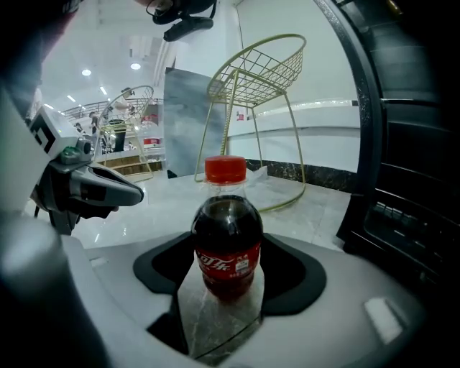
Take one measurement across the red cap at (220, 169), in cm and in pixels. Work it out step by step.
Actual size ≈ 3.2 cm
Edges: (205, 169), (245, 169)
Apparent size = 245 − 205 = 40 px
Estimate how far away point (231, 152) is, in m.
0.958
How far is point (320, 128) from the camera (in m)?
0.409
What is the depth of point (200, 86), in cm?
68.3
